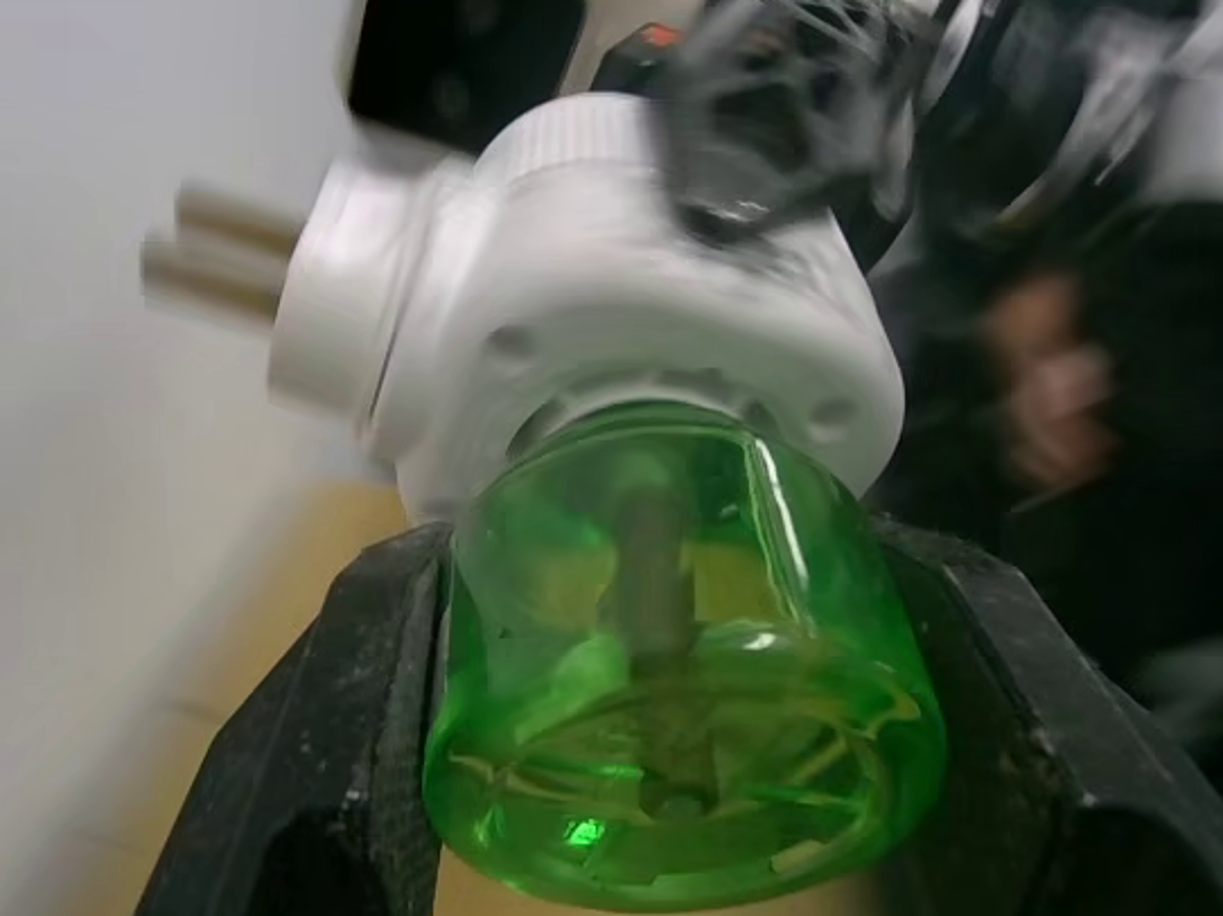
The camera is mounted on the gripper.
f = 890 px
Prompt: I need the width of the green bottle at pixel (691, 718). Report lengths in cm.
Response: The width across the green bottle at pixel (691, 718) works out to 3.8 cm.

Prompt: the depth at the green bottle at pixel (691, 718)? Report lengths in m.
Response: The camera is separated from the green bottle at pixel (691, 718) by 0.069 m.

